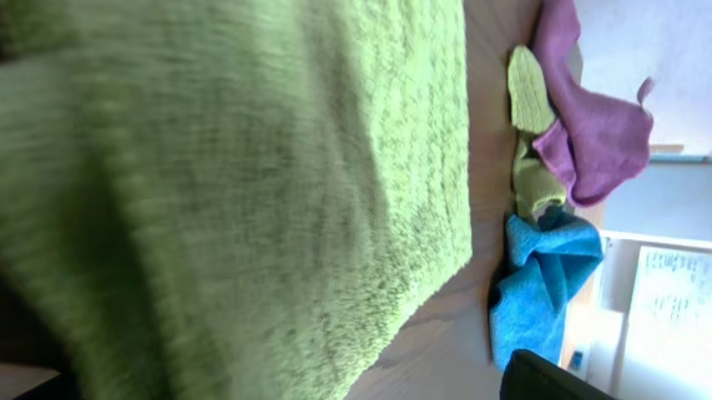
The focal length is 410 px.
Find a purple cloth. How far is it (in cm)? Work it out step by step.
Pixel: (591, 148)
Endpoints: (534, 47), (625, 180)
Span in pixels = sqrt((625 - 534)^2 + (180 - 47)^2) = 161 px
Actual span: about 14.7 cm
Depth = focal length * actual span / span in pixels = 410 * 14.7 / 161 = 37.4 cm
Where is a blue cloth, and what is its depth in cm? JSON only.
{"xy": [555, 251], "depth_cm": 41.1}
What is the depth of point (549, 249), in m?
0.405
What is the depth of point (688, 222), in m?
2.093
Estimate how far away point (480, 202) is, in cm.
31.7
